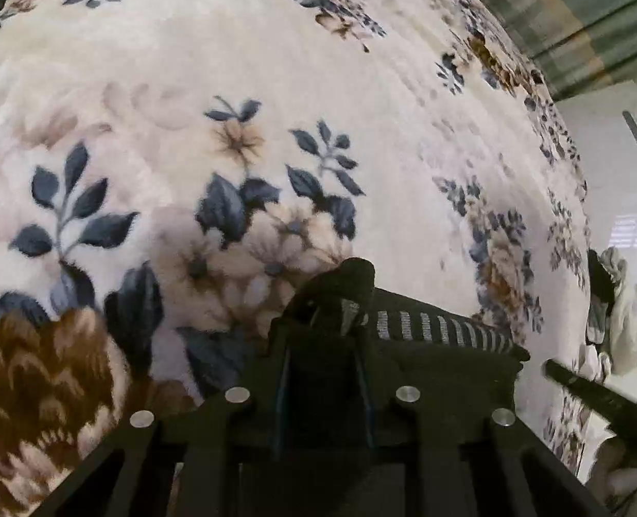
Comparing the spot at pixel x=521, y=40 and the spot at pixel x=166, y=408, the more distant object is the spot at pixel x=521, y=40.
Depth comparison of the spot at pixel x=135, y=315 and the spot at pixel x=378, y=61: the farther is the spot at pixel x=378, y=61.
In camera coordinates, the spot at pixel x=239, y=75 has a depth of 18.8 centimeters.
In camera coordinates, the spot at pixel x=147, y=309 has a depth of 13.4 centimeters.
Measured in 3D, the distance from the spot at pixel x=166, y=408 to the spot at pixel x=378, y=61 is 34.3 centimeters.
